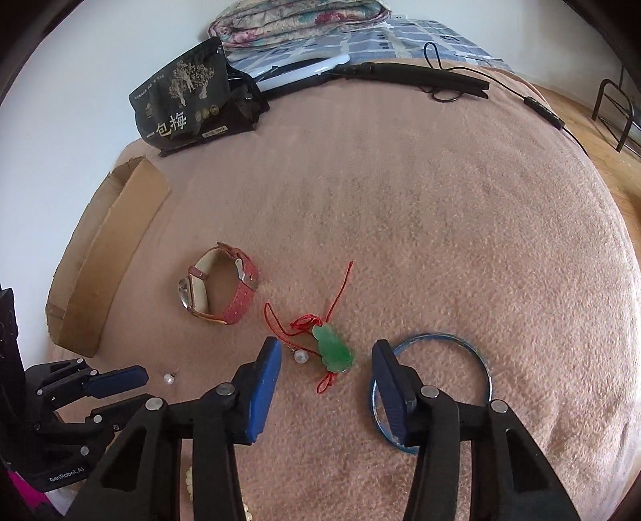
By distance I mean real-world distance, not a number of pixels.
the spot at pixel column 129, row 147 → the spot at pixel column 189, row 389 length ... 69.4 cm
more distant: the spot at pixel column 268, row 170 or the spot at pixel column 129, row 147 ... the spot at pixel column 129, row 147
straight-line distance the spot at pixel column 268, row 170 to the spot at pixel column 323, row 170 ... 6.0 cm
measured depth of the spot at pixel column 376, row 164 ... 19.0 cm
the spot at pixel column 430, row 378 distance from viewpoint ... 11.8 cm
the spot at pixel column 189, row 389 depth (from camera) ... 15.1 cm
